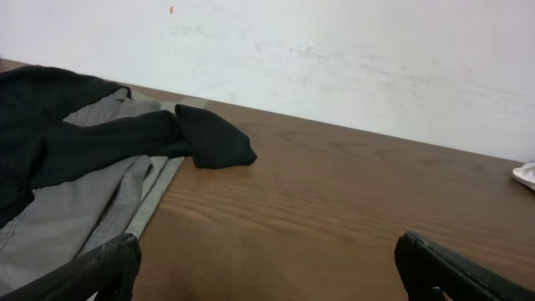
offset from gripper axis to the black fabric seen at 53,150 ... left: 23.4 cm; down: 5.5 cm
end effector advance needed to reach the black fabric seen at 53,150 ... 18.9 cm
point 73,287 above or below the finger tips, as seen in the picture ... below
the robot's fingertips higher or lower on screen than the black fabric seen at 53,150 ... lower
